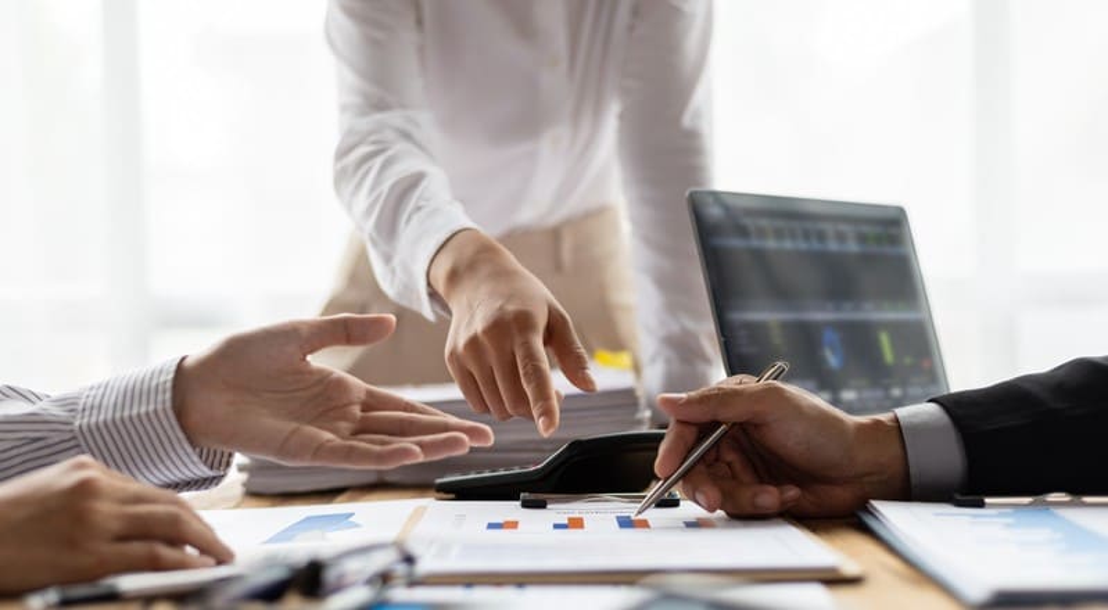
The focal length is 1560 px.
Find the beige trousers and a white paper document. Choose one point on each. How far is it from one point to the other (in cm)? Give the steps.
Beige trousers: pixel (544, 254), depth ≈ 165.2 cm
White paper document: pixel (602, 544), depth ≈ 84.9 cm
Gap in the image plane ≈ 18.8 cm
Depth gap = 165.2 - 84.9 = 80.3 cm
Straight-line distance = √(gap in the image plane² + depth gap²) = √(18.8² + 80.3²) = 82.5 cm
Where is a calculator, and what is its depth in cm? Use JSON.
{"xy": [567, 469], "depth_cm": 101.3}
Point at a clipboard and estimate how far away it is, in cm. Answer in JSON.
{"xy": [609, 544], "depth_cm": 84.9}
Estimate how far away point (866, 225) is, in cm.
132.0
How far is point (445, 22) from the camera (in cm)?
147.7
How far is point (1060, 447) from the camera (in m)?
0.97
